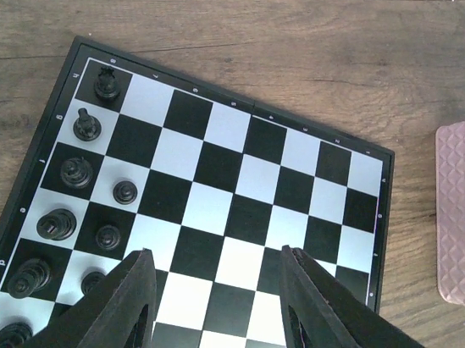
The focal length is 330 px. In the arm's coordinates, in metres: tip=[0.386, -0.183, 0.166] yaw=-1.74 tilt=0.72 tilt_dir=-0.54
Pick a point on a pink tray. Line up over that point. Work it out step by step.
Pink tray: at (460, 140)
Going straight down, the gripper lands at: (157, 244)
Offset right in the image: about 0.278 m
Offset up in the image: about 0.086 m
Image right, in the arm's axes = (cos(yaw), sin(yaw)) = (cos(-1.74), sin(-1.74)) = (-0.168, -0.986)
Image up, in the arm's axes = (-sin(yaw), cos(yaw)) = (0.986, -0.168)
Move = offset right * image right + offset up * image up = 0.278 * (-0.168, -0.986) + 0.086 * (0.986, -0.168) = (0.038, -0.289) m
New position = tip + move = (0.386, -0.183) + (0.038, -0.289) = (0.424, -0.472) m
Distance to move = sqrt(0.038^2 + (-0.289)^2) = 0.291 m
Lined up before the move (within 0.02 m)? 0.291 >= 0.02, so no
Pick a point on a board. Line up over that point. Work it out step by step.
Board: at (238, 178)
Going straight down, the gripper lands at: (157, 244)
Offset right in the image: about 0.059 m
Offset up in the image: about 0.047 m
Image right, in the arm's axes = (cos(yaw), sin(yaw)) = (cos(-1.74), sin(-1.74)) = (-0.168, -0.986)
Image up, in the arm's axes = (-sin(yaw), cos(yaw)) = (0.986, -0.168)
Move = offset right * image right + offset up * image up = 0.059 * (-0.168, -0.986) + 0.047 * (0.986, -0.168) = (0.036, -0.066) m
New position = tip + move = (0.386, -0.183) + (0.036, -0.066) = (0.422, -0.249) m
Distance to move = sqrt(0.036^2 + (-0.066)^2) = 0.075 m
Lined up before the move (within 0.02 m)? 0.075 >= 0.02, so no
